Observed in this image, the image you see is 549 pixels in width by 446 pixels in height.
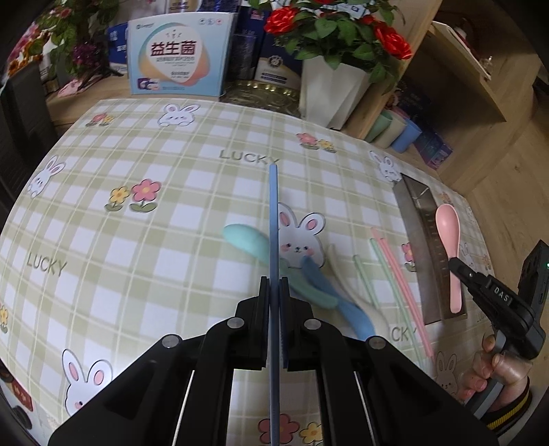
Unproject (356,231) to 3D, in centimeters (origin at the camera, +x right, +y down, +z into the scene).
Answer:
(12.0, 0.5, 28.8)

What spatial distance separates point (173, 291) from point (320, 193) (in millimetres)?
239

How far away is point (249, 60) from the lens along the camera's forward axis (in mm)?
474

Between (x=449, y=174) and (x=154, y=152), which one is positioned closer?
(x=154, y=152)

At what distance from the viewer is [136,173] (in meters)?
0.25

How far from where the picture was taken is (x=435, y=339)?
0.22 meters

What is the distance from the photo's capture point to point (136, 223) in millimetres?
213

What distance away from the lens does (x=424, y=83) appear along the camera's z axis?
20.26 inches

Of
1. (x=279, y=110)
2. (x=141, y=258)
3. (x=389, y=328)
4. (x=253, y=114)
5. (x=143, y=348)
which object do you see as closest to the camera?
(x=143, y=348)

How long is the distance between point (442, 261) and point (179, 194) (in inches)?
17.90

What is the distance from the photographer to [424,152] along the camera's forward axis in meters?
0.59

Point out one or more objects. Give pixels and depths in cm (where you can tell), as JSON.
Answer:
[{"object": "wooden shelf", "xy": [463, 76]}, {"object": "tray", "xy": [420, 219], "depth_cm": 28.7}, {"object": "blurred white spoon", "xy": [348, 289], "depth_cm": 23.8}, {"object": "blue chopstick", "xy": [273, 219]}, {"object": "teal spoon", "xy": [247, 240], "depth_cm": 23.2}, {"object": "blue spoon", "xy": [343, 308], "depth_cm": 21.4}]

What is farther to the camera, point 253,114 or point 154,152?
point 253,114

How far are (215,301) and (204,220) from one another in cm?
9.5

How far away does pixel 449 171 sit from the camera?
0.53 meters

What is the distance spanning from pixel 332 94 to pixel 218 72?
0.28 m

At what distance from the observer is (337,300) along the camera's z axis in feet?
0.72

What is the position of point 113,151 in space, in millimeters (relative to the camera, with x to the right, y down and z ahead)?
(-261, -125, 257)
